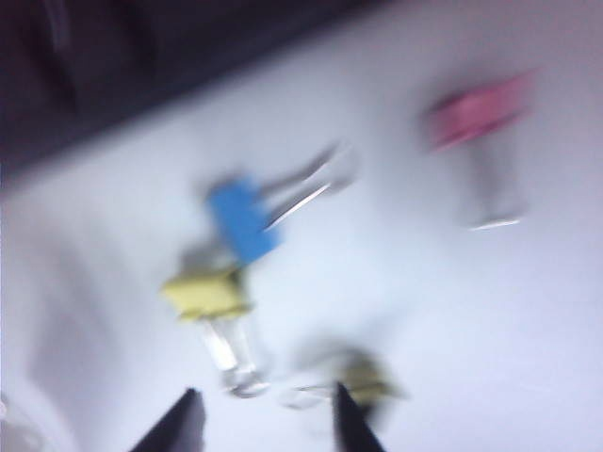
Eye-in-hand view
To point right at the yellow clip, I need to shift 2 centimetres left and 0 centimetres up.
Along the gripper's pointing direction, the yellow clip lies ahead of the fingertips by 3 centimetres.
